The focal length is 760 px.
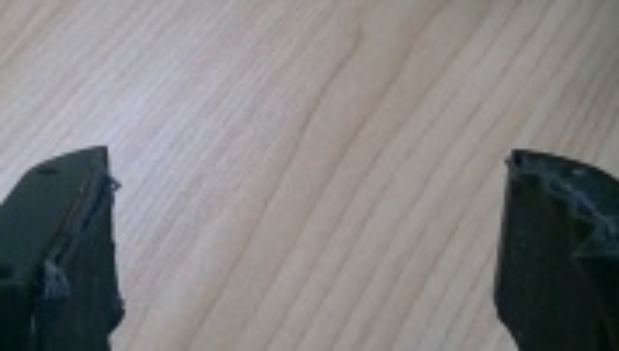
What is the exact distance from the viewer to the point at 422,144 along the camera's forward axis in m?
0.227

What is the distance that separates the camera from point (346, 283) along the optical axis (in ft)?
0.645

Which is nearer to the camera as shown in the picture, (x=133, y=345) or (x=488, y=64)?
(x=133, y=345)

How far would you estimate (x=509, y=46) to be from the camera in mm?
258

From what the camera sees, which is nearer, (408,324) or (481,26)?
(408,324)

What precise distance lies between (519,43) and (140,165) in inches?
5.44

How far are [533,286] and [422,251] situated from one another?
112mm

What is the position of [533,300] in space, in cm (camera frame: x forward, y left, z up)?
(9.7, -2.8, -1.6)

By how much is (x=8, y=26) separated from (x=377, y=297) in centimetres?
12.2

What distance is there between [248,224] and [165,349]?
40mm

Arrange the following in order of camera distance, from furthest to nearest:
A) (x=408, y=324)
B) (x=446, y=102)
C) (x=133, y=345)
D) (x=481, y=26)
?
(x=481, y=26) → (x=446, y=102) → (x=408, y=324) → (x=133, y=345)

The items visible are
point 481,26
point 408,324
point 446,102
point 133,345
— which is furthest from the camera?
point 481,26

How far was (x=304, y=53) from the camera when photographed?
228 millimetres

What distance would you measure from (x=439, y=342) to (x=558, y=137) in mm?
85

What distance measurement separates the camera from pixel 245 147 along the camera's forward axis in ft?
0.673

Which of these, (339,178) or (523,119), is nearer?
(339,178)

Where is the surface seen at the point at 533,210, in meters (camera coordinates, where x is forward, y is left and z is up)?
(0.098, -0.028, -0.004)

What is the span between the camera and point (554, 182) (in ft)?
0.315

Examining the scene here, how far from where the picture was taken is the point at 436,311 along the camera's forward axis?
20.2cm

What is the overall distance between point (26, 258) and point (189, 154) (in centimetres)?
12.5

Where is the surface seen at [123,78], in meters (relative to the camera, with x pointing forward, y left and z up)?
(0.203, 0.051, 0.026)

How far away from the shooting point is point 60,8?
20.6cm

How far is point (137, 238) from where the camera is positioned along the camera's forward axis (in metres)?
0.183
